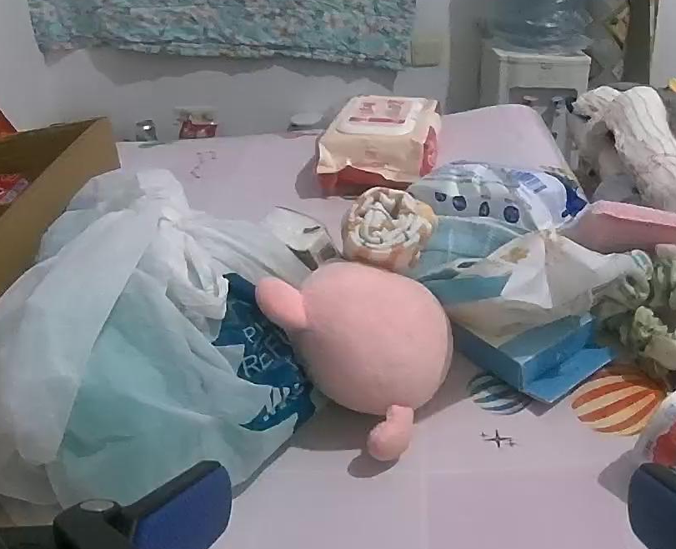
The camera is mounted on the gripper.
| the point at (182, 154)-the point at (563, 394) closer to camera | point at (563, 394) |
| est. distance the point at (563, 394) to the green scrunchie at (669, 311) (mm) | 83 |
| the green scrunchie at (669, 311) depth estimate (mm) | 339 |
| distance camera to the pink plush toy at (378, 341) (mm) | 299 |
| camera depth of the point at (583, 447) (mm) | 315 |
